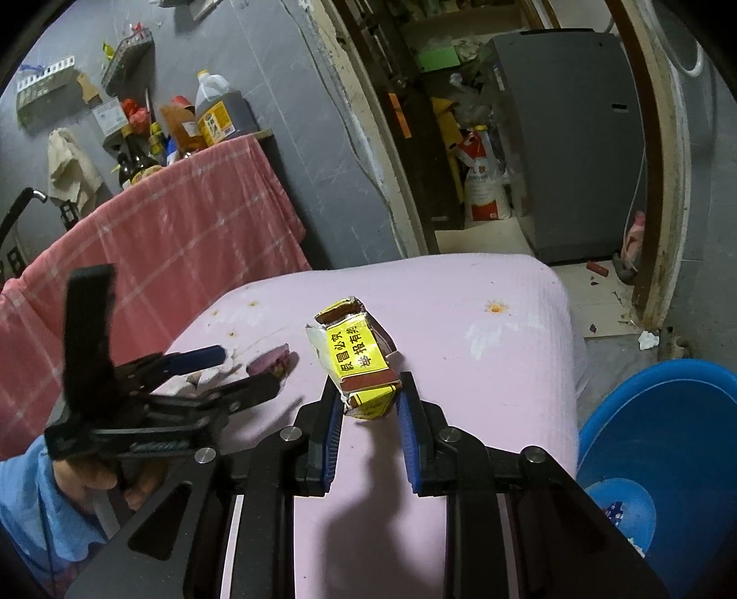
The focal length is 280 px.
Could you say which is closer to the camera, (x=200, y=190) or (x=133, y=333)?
(x=133, y=333)

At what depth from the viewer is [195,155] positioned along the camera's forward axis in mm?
394

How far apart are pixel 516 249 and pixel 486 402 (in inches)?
46.09

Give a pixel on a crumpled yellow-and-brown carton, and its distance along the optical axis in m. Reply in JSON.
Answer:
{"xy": [357, 357], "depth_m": 0.115}

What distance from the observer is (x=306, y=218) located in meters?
0.707

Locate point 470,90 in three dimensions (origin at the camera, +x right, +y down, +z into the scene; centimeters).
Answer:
(52.9, -108.9, 103.9)

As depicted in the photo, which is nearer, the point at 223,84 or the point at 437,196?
the point at 223,84

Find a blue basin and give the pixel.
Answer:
[667, 442]

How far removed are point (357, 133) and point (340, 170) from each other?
0.327ft

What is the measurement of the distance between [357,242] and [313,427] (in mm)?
659

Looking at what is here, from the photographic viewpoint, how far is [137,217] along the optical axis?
0.313 m

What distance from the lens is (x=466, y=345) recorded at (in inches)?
6.55

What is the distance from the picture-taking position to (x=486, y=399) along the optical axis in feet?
0.435

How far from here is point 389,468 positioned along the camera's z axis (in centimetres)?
12.3

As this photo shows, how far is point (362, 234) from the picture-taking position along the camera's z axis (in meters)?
0.692

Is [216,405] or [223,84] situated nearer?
[216,405]

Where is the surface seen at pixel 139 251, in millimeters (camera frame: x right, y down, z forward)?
(-342, -84, 323)

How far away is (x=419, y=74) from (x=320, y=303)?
143.6 cm

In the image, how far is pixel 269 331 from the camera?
280 millimetres
